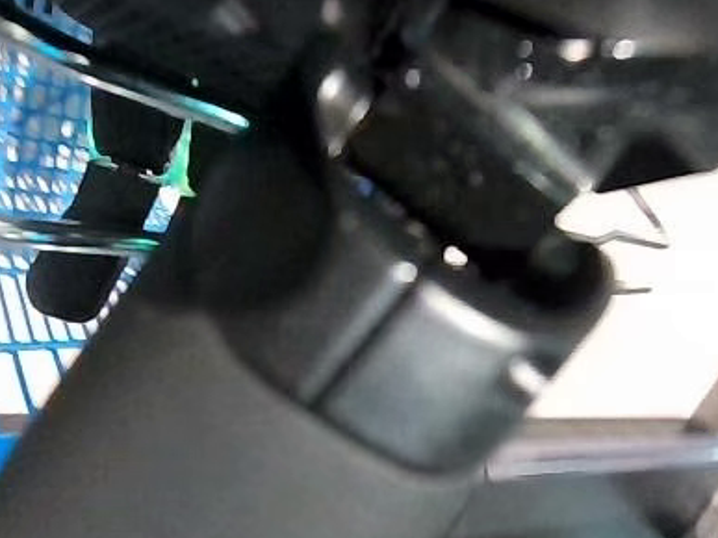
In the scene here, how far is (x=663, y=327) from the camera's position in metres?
1.130

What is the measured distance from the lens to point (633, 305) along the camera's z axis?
41.42 inches

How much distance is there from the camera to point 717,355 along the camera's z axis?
1.281 meters

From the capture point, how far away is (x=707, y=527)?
1.347 meters

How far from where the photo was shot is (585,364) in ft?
3.524
